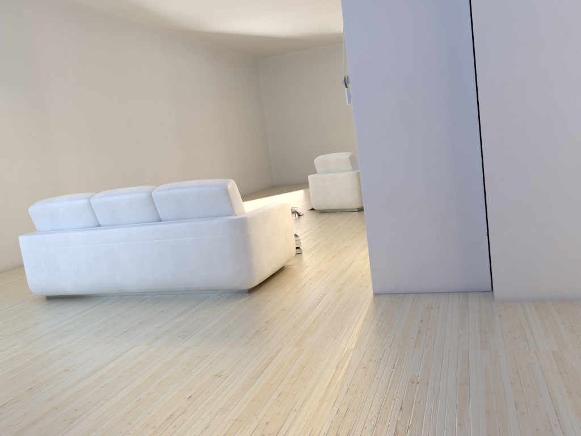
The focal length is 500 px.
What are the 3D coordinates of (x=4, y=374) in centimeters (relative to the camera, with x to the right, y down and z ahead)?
(-154, 84, 270)

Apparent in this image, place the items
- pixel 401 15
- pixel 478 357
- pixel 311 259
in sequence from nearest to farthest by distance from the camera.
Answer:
pixel 478 357, pixel 401 15, pixel 311 259

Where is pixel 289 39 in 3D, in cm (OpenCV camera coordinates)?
(-3, -426, 1201)

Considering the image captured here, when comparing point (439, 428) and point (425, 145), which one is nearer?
point (439, 428)

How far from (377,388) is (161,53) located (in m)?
8.86

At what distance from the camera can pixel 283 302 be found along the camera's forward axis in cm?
332

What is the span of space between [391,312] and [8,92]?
5.70 m

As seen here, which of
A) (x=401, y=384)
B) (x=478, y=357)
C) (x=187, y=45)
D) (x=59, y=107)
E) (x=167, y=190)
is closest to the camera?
(x=401, y=384)

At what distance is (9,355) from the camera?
2.99 meters

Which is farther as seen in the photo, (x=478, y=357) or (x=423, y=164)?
(x=423, y=164)

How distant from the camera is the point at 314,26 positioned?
11084 millimetres

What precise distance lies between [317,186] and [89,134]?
3500mm

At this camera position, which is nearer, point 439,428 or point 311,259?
point 439,428

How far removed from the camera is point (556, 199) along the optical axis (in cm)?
264

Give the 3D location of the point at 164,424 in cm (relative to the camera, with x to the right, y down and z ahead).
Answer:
(-49, 80, 196)

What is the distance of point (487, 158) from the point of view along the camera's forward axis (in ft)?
8.92

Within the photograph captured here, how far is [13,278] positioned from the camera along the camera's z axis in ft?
17.9

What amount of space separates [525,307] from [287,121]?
11.9 meters

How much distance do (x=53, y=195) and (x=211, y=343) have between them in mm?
5005

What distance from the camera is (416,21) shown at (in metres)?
2.90

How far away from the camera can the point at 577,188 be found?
8.54 feet

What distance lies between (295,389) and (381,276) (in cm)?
129

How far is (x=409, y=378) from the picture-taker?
2.07 m
